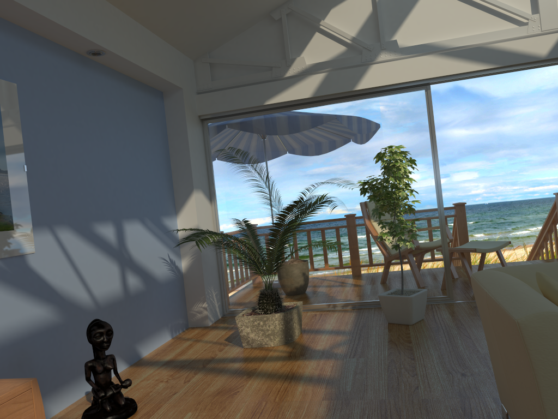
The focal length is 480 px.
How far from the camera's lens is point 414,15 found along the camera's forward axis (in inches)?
172

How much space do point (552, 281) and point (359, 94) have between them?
3.09 metres

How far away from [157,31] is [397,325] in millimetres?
3057

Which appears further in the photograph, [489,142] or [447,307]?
[489,142]

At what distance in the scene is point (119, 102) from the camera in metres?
3.72

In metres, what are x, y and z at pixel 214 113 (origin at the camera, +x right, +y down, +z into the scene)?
(-0.63, -0.94, 4.72)

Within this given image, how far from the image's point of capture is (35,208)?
2.72 meters

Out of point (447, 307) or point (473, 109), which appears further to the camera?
point (473, 109)

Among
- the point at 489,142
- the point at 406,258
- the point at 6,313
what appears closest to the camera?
the point at 6,313

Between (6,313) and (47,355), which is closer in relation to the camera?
(6,313)

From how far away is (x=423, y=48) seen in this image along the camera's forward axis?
430 cm

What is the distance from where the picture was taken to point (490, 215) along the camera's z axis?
1038 centimetres

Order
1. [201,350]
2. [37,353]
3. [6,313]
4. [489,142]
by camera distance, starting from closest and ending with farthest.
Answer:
1. [6,313]
2. [37,353]
3. [201,350]
4. [489,142]

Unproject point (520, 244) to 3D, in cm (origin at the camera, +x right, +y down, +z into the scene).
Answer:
(510, 73, 1022)

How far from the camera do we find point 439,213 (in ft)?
14.3

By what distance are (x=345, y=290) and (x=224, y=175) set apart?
5.36 feet

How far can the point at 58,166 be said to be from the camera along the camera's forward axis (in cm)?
295

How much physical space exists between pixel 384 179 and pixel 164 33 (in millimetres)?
2194

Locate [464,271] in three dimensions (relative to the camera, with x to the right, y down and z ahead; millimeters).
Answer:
(2235, 754, 5838)

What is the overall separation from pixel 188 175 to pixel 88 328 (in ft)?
6.83

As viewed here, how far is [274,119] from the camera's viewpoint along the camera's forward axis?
4.70m

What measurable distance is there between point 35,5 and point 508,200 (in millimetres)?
9885

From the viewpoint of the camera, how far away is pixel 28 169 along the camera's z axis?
270 cm
